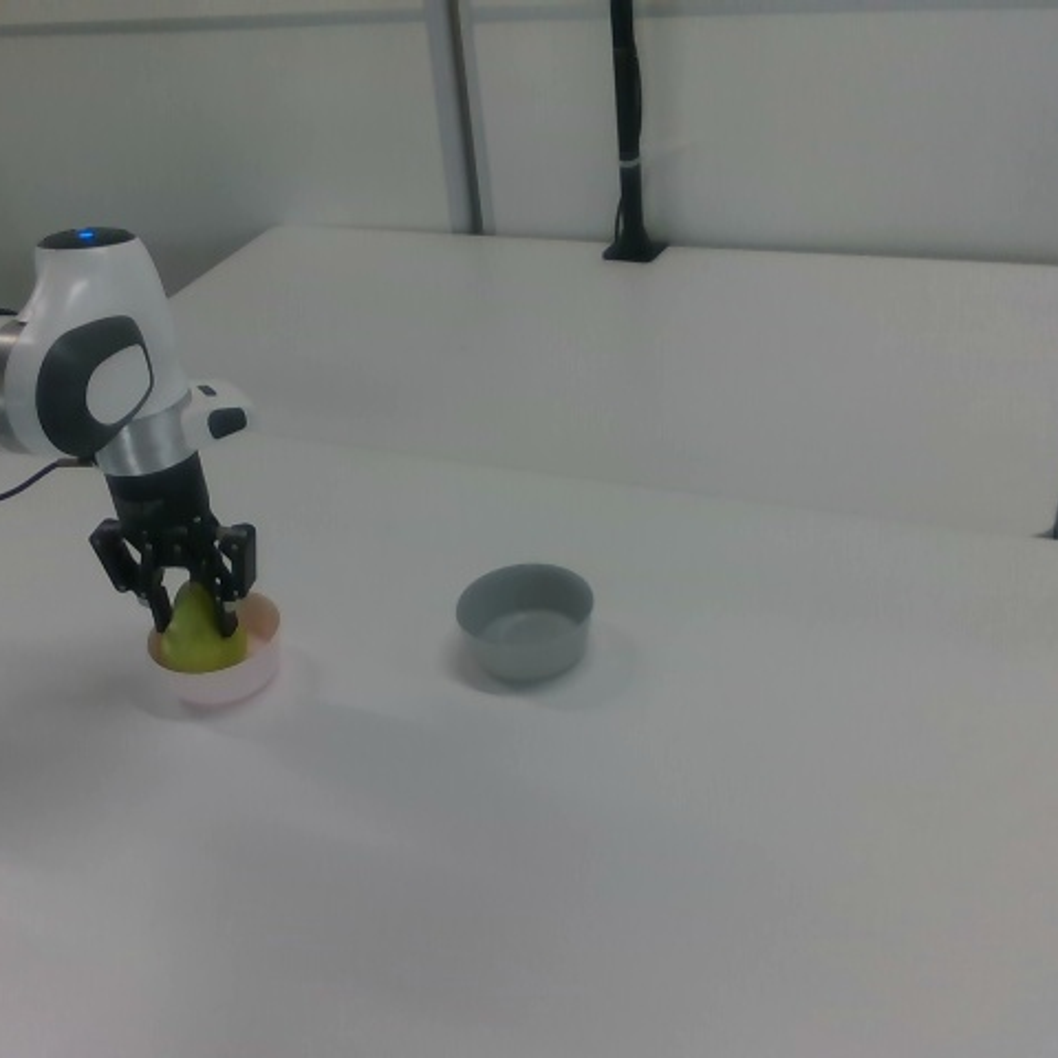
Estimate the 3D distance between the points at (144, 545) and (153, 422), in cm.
13.0
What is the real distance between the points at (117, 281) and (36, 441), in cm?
13.1
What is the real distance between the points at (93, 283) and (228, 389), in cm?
16.3
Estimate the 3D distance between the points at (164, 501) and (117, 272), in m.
0.189
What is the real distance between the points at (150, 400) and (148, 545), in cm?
14.5
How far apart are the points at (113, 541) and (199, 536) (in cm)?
8.6
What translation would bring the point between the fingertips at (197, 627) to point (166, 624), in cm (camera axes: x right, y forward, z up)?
-2.7, 0.3, 0.2
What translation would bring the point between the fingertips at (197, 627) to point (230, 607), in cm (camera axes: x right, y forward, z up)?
3.4, -3.3, 1.9
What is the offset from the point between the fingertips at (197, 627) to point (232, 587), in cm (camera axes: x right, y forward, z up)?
3.9, -5.3, 3.7
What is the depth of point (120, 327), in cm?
93.7
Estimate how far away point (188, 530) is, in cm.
108.1
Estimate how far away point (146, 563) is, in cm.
110.5
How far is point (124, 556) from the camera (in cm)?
113.2
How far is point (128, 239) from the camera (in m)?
0.959
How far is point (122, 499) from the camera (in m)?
1.047
